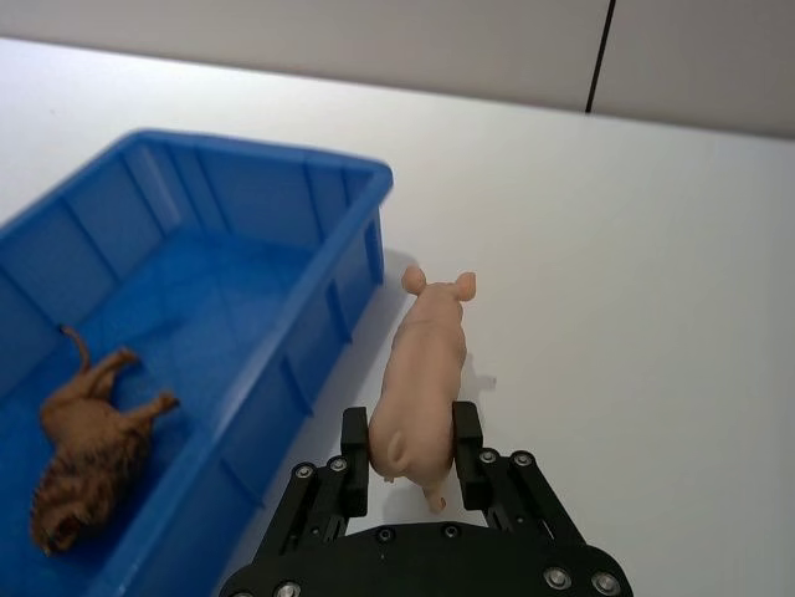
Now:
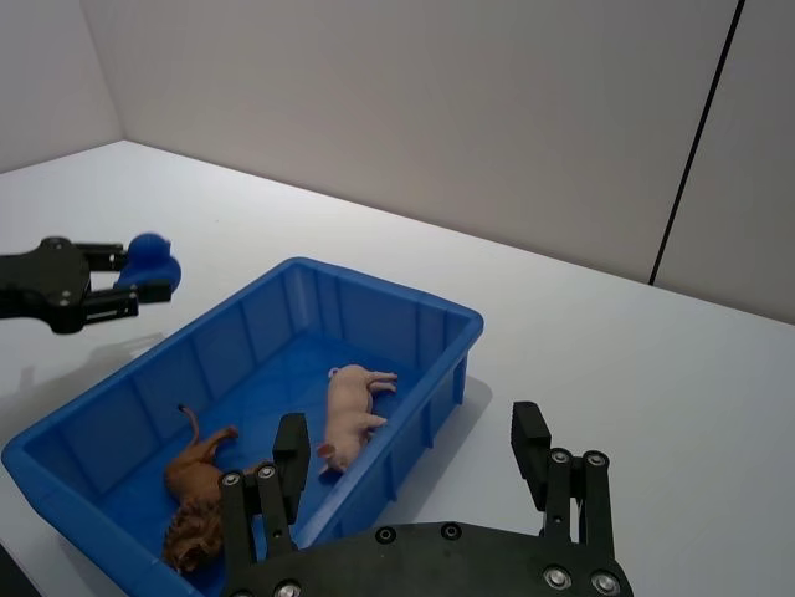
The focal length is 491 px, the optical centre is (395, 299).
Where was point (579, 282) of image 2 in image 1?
[505, 122]
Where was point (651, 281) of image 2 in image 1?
[588, 108]
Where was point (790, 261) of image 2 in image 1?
[741, 56]
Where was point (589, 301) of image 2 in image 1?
[519, 142]
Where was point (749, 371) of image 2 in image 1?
[702, 192]
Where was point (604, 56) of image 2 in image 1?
out of view
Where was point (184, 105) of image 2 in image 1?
out of view
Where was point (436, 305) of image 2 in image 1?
[329, 162]
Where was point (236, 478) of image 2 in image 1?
on the gripper
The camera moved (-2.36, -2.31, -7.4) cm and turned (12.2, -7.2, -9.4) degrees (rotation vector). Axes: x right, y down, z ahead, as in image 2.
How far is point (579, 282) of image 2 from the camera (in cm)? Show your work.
Match in image 1: (505, 122)
Lens distortion: small
Corrected for the turn = (505, 122) rotated by (-12.2, 7.2, 9.4) degrees = (584, 253)
Parallax in y = 253 - 282 = -29 px
Pixels from centre = 253 - 299 = -46 px
Depth = (focal length * move down - pixels from centre * move ahead) / parallax = (491 * (-2.31) - (-46) * (-7.4)) / (-29) = (-1134.21 - 340.4) / (-29) = -1474.61 / (-29) = 50.8 cm
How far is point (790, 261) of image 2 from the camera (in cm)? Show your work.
Match in image 1: (741, 56)
Lens distortion: small
Corrected for the turn = (741, 56) rotated by (-12.2, 7.2, 9.4) degrees = (842, 222)
Parallax in x = 842 - 790 = 52 px
Pixels from centre = 842 - 395 = 447 px
Depth = (focal length * move right - pixels from centre * move ahead) / parallax = (491 * (-2.36) - 447 * (-7.4)) / 52 = (-1158.76 - (-3307.8)) / 52 = 2149.04 / 52 = 41.3 cm
